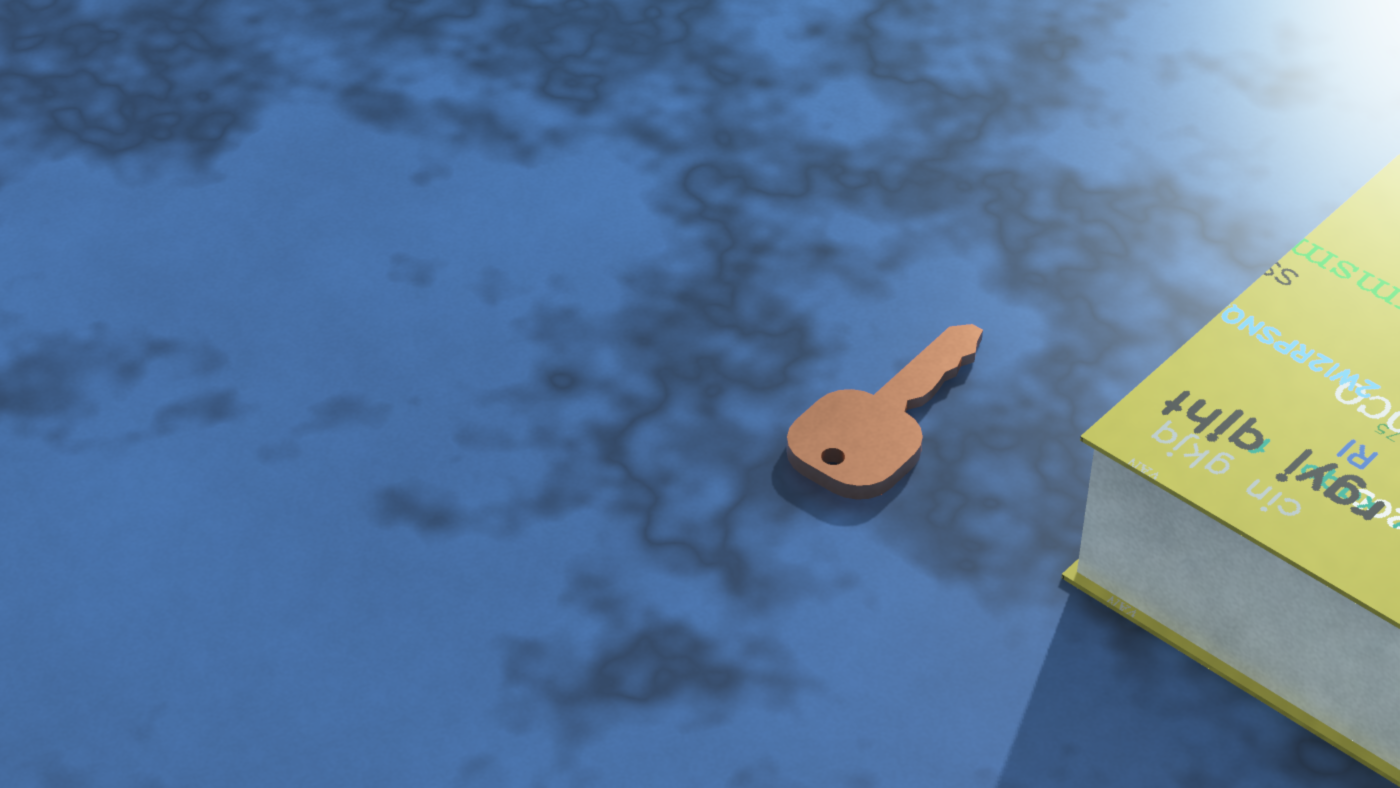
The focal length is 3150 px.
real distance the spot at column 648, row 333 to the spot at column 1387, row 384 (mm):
128
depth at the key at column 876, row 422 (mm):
526
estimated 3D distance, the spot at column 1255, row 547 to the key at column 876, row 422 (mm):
78
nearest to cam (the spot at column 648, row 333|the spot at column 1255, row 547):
spot at column 1255, row 547
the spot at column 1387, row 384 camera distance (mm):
493
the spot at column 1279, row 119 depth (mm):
590
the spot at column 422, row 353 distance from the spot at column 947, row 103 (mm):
117
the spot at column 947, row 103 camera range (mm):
592
